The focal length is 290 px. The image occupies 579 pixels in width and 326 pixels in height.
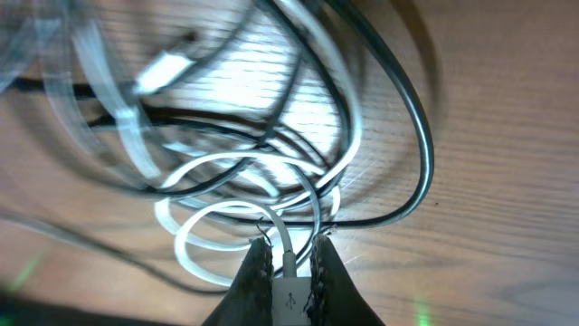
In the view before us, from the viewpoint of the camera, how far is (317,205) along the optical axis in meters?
0.162

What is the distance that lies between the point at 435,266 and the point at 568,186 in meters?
0.087

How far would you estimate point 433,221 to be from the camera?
0.538 feet

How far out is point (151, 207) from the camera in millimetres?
188

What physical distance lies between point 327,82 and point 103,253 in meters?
0.232

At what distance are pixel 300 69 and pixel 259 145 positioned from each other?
4.3 cm

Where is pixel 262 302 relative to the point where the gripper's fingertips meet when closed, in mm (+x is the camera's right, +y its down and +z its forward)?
(-5, -5, -33)

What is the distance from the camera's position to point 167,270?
24.4 centimetres

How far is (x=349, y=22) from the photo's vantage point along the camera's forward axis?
0.100 metres

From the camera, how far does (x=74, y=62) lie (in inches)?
4.89

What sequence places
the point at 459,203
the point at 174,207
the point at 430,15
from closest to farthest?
the point at 430,15 < the point at 459,203 < the point at 174,207

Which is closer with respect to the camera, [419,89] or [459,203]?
[419,89]

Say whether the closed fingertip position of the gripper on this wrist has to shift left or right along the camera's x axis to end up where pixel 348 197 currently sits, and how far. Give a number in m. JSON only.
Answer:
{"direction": "right", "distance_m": 0.034}

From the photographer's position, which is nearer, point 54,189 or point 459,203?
point 459,203

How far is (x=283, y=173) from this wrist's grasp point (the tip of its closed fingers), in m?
0.065

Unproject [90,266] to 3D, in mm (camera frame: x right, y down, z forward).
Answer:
(-174, 94, 259)

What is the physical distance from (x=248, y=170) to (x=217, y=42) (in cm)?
6.6

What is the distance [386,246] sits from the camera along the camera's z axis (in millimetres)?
185

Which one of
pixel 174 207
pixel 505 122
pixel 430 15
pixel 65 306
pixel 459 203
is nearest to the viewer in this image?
pixel 430 15

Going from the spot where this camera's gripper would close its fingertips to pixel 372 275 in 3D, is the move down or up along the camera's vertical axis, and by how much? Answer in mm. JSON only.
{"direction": "down", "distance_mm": 47}

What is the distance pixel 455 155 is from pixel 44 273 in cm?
36.4

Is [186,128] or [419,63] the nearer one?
[419,63]

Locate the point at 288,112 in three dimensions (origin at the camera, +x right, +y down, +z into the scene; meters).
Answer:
(0.001, -0.021, 0.128)

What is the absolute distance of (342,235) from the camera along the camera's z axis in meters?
0.183

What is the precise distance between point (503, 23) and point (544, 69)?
2.5 cm

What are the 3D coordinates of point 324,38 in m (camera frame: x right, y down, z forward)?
(0.014, -0.044, 0.106)

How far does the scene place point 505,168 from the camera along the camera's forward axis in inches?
5.27
